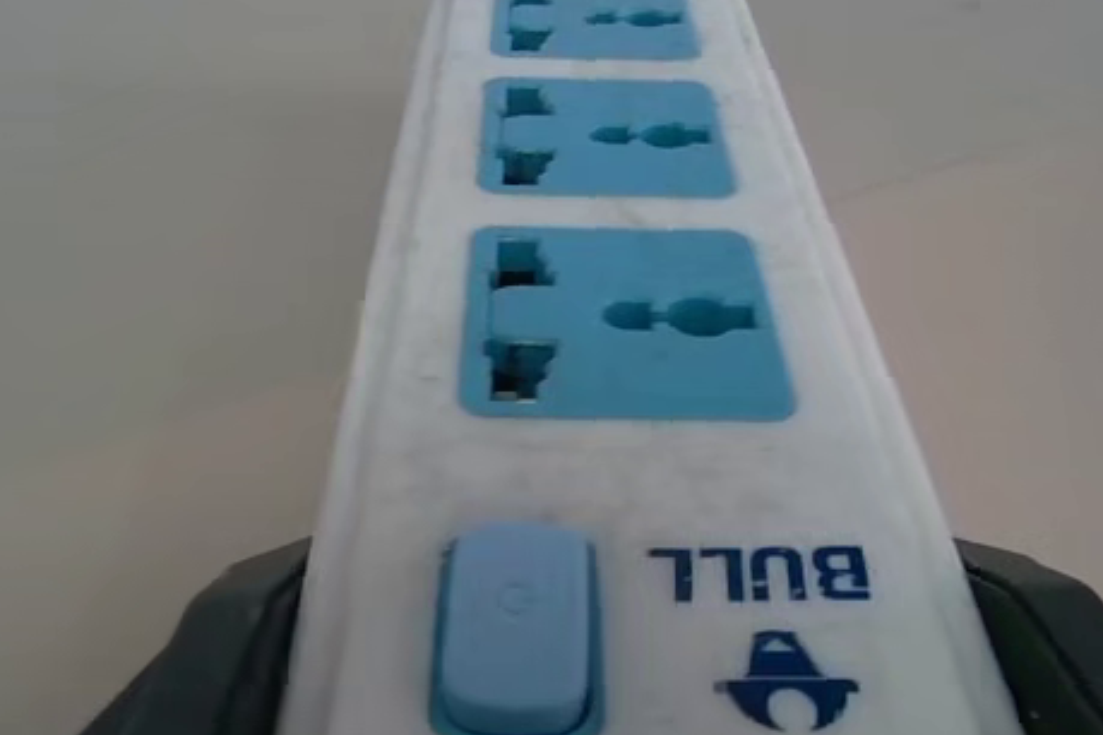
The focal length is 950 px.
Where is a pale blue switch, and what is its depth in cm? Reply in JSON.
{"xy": [520, 632], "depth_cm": 6.7}
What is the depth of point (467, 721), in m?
0.065
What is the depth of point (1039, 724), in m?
0.067
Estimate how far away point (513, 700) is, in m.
0.064
